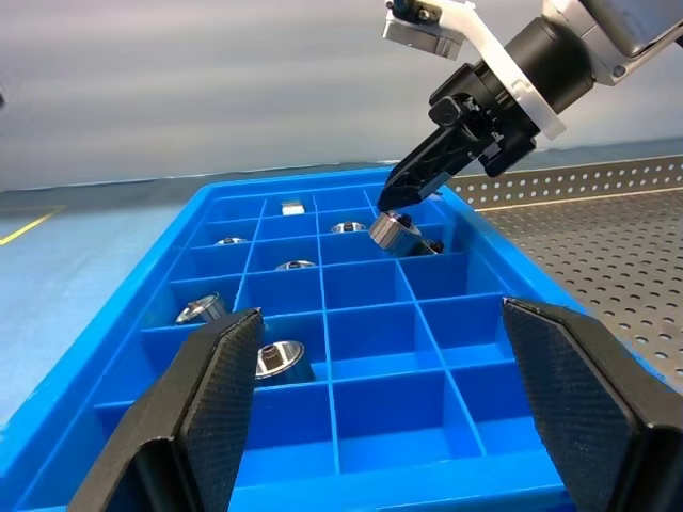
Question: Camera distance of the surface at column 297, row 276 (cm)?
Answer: About 27.8 cm

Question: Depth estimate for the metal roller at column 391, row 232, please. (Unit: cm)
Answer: About 28.0 cm

